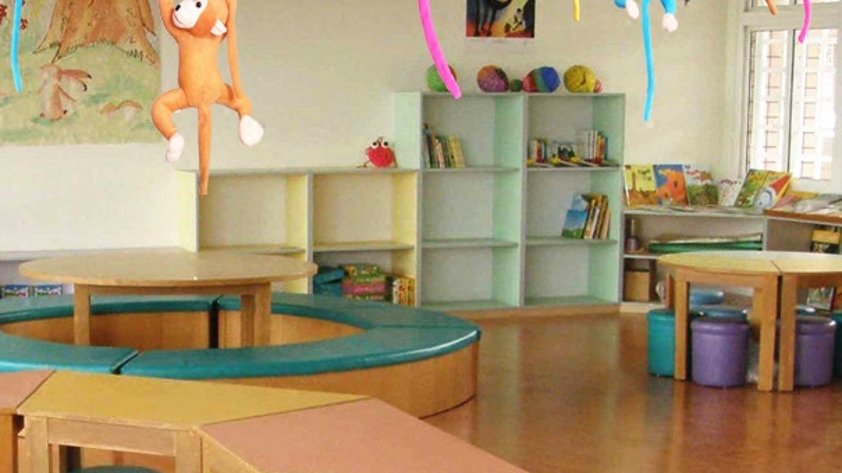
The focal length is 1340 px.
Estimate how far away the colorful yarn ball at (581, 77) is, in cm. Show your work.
Endpoints: (562, 83), (600, 83)
Physical size ~ 28.5 cm
Size in the image = 600 - 562 = 38 px
Depth = focal length * physical size / size in the image = 1340 * 28.5 / 38 = 1005.0 cm
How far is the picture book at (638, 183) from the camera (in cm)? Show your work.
Endpoints: (640, 164), (640, 207)
Physical size ~ 33.8 cm
Size in the image = 207 - 164 = 43 px
Depth = focal length * physical size / size in the image = 1340 * 33.8 / 43 = 1053.3 cm
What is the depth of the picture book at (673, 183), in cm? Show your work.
Endpoints: (670, 164), (670, 206)
Physical size ~ 33.0 cm
Size in the image = 206 - 164 = 42 px
Depth = focal length * physical size / size in the image = 1340 * 33.0 / 42 = 1052.9 cm
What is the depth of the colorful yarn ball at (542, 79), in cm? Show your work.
Endpoints: (523, 79), (561, 79)
Physical size ~ 28.7 cm
Size in the image = 561 - 523 = 38 px
Depth = focal length * physical size / size in the image = 1340 * 28.7 / 38 = 1012.1 cm
